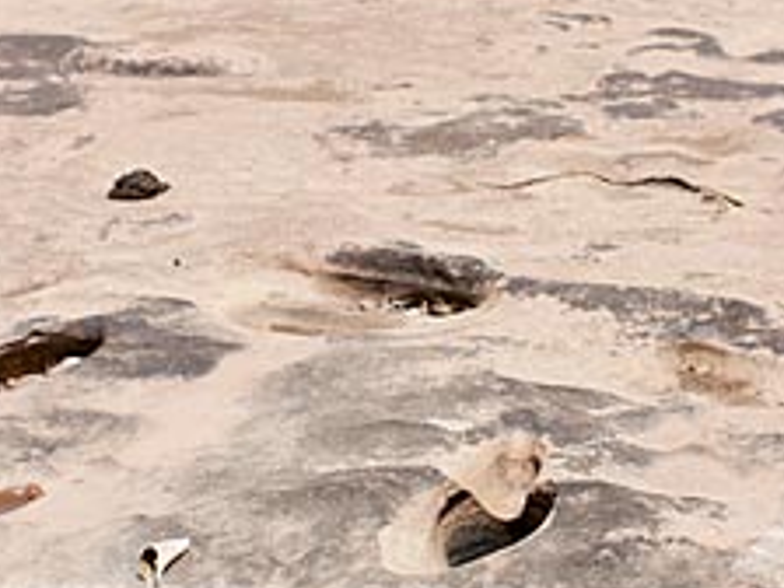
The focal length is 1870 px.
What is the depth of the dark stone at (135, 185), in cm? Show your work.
Opposite edges: (109, 188), (169, 187)
Real size ≈ 13.6 cm
Size in the image = √((169 − 109)² + (188 − 187)²) = 60 px
Depth = focal length × real size / size in the image = 1870 × 13.6 / 60 = 423.9 cm
